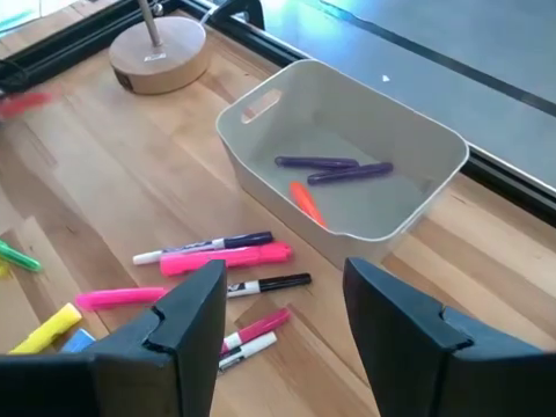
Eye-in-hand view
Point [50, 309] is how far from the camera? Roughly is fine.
34 centimetres
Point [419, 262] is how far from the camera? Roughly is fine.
35 centimetres
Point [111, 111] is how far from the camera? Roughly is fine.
49 centimetres
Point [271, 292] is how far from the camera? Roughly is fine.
34 centimetres
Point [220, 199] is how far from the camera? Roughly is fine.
40 centimetres
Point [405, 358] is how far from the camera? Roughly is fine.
7 centimetres
